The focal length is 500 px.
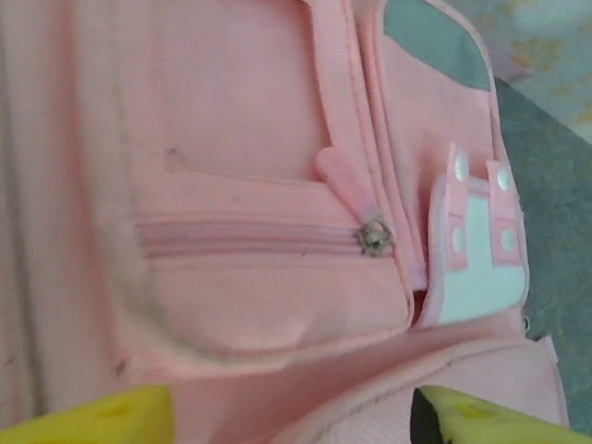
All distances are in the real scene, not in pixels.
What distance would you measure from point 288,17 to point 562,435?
6.92 inches

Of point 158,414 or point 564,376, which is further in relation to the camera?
point 564,376

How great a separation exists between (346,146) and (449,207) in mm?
59

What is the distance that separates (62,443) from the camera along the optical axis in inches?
2.82

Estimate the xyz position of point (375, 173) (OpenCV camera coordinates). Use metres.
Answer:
(0.032, -0.020, 0.203)

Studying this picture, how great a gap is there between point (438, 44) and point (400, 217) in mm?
104

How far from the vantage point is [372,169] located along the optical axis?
20.3cm

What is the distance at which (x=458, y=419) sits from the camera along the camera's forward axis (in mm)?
76

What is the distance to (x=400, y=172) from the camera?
0.704 ft

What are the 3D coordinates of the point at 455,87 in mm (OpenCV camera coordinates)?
(82, -69, 259)

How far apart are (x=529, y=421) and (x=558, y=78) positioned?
0.526m

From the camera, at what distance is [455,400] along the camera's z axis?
8.3 centimetres

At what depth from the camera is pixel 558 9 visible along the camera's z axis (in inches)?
16.79

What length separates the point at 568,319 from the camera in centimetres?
48.9

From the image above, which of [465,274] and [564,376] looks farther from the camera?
[564,376]

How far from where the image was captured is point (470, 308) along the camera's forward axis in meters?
0.221

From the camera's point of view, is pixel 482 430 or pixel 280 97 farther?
pixel 280 97

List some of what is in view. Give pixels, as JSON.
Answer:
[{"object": "closed pocket zipper", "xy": [371, 236]}]
